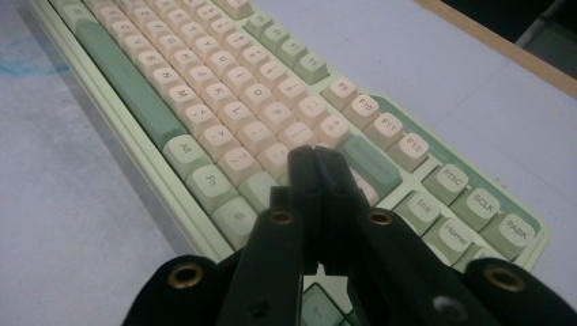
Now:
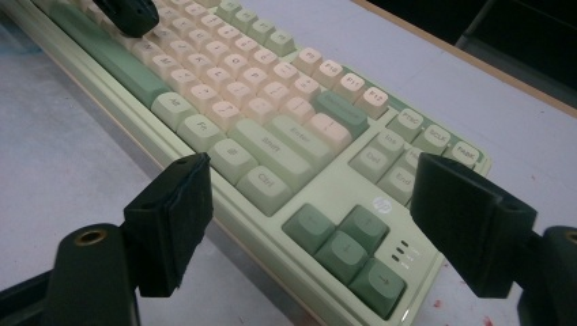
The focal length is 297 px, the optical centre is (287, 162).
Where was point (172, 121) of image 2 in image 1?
[181, 170]
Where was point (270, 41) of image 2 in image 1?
[299, 66]
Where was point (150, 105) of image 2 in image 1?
[161, 148]
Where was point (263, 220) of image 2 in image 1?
hidden
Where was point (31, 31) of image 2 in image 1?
[60, 50]
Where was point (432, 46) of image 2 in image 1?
[495, 55]
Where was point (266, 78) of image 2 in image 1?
[289, 116]
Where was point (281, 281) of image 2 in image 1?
out of view
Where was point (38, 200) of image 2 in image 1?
[47, 248]
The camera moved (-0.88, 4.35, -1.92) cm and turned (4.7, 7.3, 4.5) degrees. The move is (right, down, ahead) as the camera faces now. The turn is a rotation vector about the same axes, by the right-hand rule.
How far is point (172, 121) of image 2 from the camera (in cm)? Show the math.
Same point in image 1: (181, 170)
Lens distortion: small
Without the rotation = (181, 170) rotated by (-4.7, -7.3, -4.5) degrees = (137, 206)
Shift in y = 206 - 121 = 85 px
Pixels from centre = 206 - 162 = 44 px
Depth = (focal length · move down - pixels from centre · move ahead) / shift = (297 · 4.35 - 44 · (-1.92)) / 85 = (1291.95 - (-84.48)) / 85 = 1376.43 / 85 = 16.2 cm
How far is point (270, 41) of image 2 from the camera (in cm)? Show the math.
Same point in image 1: (299, 66)
Lens distortion: small
Without the rotation = (299, 66) rotated by (-4.7, -7.3, -4.5) degrees = (255, 93)
Shift in y = 93 - 41 = 52 px
Pixels from centre = 93 - 162 = -69 px
Depth = (focal length · move down - pixels from centre · move ahead) / shift = (297 · 4.35 - (-69) · (-1.92)) / 52 = (1291.95 - 132.48) / 52 = 1159.47 / 52 = 22.3 cm
